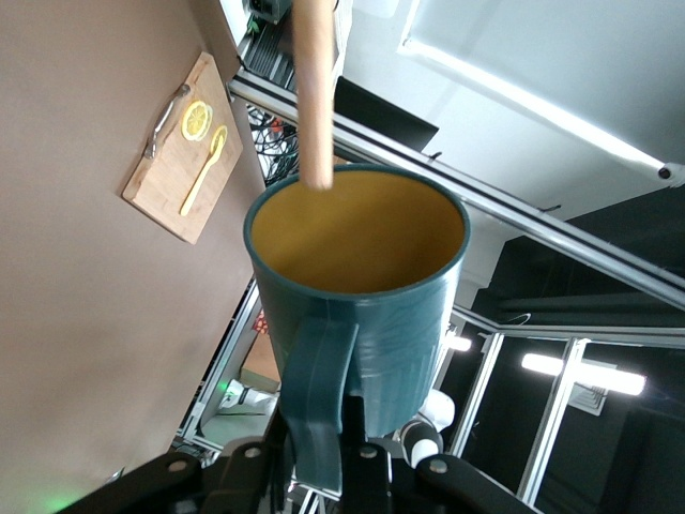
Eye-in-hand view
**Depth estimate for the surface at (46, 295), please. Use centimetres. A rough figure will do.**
49 cm

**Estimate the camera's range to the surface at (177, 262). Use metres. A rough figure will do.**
0.87 m

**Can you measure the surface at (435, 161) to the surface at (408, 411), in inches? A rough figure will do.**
25 in

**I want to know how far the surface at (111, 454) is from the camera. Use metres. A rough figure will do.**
1.00 m

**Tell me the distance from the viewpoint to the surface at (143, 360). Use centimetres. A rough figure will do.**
93 cm

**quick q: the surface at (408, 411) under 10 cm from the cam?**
no

